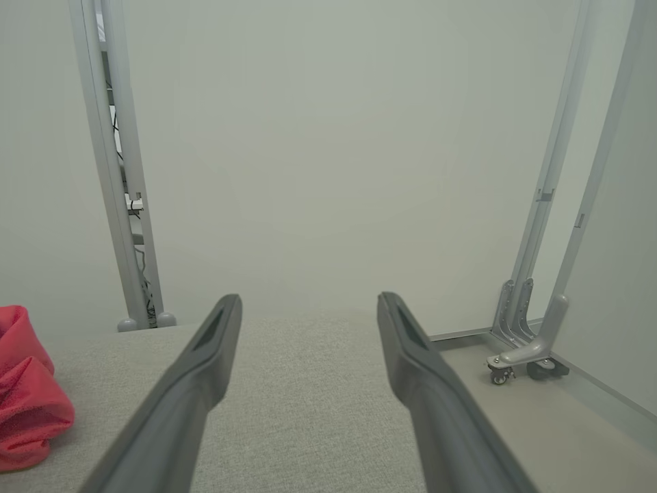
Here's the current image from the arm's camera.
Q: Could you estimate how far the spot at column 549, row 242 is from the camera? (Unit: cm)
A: roughly 94.5 cm
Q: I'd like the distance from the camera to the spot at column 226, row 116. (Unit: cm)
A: roughly 63.2 cm
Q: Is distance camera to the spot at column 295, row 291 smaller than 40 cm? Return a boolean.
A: false
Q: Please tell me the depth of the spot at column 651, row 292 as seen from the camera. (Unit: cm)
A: roughly 66.0 cm
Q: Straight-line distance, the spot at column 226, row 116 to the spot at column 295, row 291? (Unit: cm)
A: roughly 39.2 cm
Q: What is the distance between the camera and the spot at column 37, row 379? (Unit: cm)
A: roughly 20.9 cm
